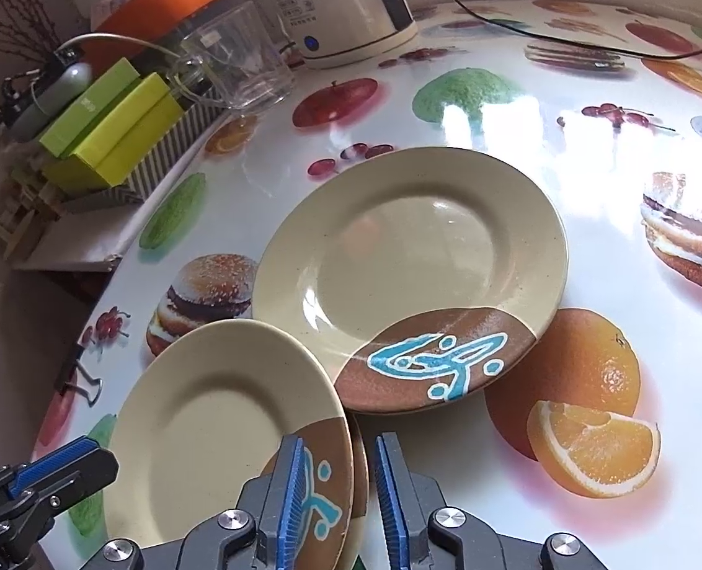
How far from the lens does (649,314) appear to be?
0.407 ft

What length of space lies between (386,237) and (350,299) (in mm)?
38

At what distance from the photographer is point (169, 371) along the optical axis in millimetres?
168

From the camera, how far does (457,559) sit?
2.30 inches

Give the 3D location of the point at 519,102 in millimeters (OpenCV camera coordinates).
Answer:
(118, -134, 230)

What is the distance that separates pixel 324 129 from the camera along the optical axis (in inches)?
11.63

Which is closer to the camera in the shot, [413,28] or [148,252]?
[148,252]

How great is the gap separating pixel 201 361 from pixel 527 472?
0.14 m

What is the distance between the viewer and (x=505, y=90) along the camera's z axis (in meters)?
0.24

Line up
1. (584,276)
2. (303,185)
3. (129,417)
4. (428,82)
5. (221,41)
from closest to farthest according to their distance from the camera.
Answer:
(584,276) → (129,417) → (303,185) → (428,82) → (221,41)

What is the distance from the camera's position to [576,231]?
159 millimetres

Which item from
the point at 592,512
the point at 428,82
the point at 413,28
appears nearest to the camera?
the point at 592,512

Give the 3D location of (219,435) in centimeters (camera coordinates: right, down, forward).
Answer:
(-5.7, 6.4, 14.8)

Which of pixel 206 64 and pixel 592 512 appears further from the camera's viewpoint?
pixel 206 64

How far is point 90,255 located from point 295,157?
0.955ft

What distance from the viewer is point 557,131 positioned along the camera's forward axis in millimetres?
201

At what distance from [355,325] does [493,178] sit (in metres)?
0.10

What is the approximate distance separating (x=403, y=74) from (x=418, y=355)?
27.9cm

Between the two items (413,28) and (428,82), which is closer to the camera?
(428,82)

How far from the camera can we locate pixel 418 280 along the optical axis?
0.17 m

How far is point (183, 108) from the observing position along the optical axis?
44.6cm

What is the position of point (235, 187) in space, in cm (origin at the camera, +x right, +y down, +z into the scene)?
(-9.3, -8.3, 29.7)

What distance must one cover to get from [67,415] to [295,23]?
0.45 metres
